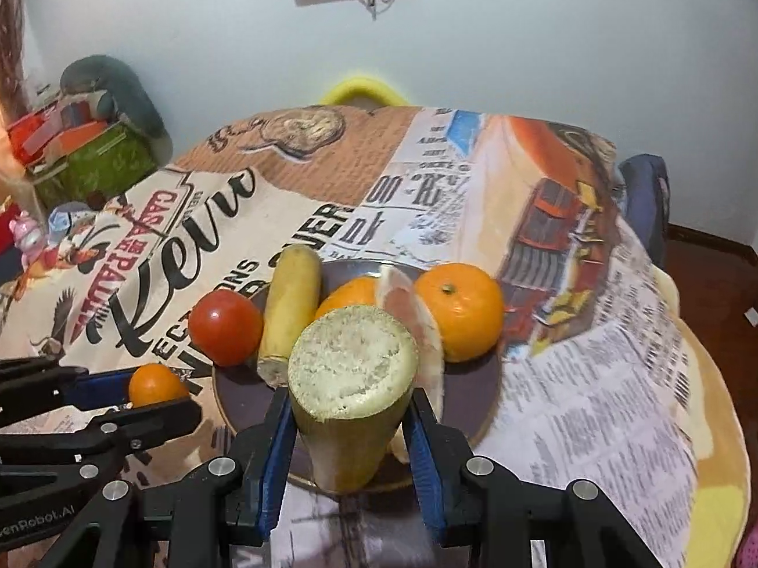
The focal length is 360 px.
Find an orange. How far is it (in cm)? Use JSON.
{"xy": [461, 295], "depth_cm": 21.2}
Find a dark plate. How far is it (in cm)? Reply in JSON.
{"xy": [471, 384], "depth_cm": 22.0}
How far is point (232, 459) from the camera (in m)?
0.08
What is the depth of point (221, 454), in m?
0.20
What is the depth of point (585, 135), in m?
0.42
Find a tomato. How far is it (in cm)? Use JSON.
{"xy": [226, 324], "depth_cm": 20.6}
